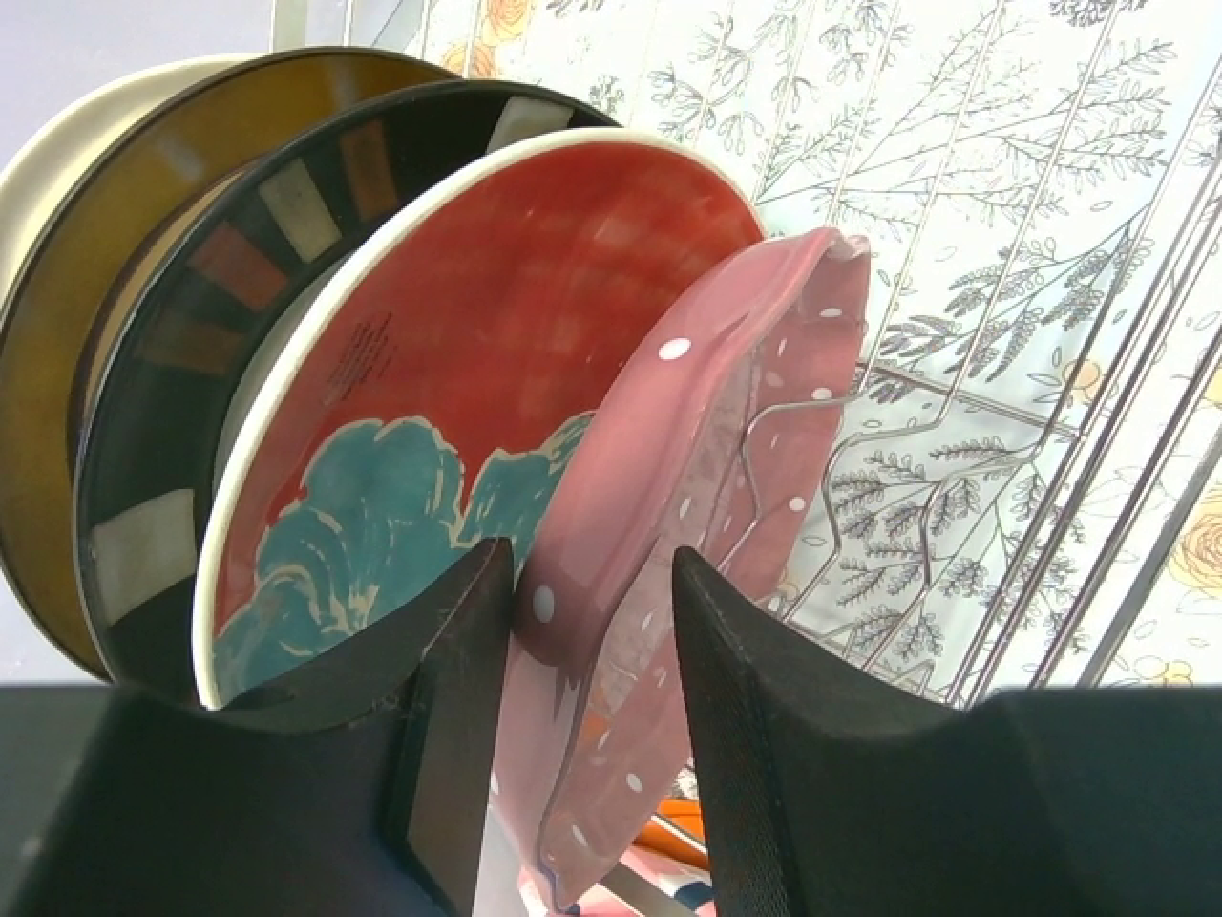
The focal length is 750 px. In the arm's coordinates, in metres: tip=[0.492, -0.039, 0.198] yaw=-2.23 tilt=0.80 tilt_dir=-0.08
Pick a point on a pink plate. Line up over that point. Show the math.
Pink plate: at (663, 453)
Where the gripper would land: (589, 555)
Offset right in the picture ≈ 0.016 m
Offset up in the picture ≈ 0.022 m
Picture right, in the arm's axes = (cos(yaw), sin(yaw)) = (cos(-2.23), sin(-2.23)) = (-0.612, -0.790)
Picture up, in the arm's axes = (-sin(yaw), cos(yaw)) = (0.790, -0.612)
Move = offset right × picture right + offset up × picture up = 0.016 × (-0.612, -0.790) + 0.022 × (0.790, -0.612) = (0.008, -0.026) m
New position = tip + move = (0.492, -0.039) + (0.008, -0.026) = (0.500, -0.065) m
Length of the move = √(0.008² + (-0.026)²) = 0.027 m
Lined up to begin with (within 0.02 m)? 0.027 ≥ 0.02, so no
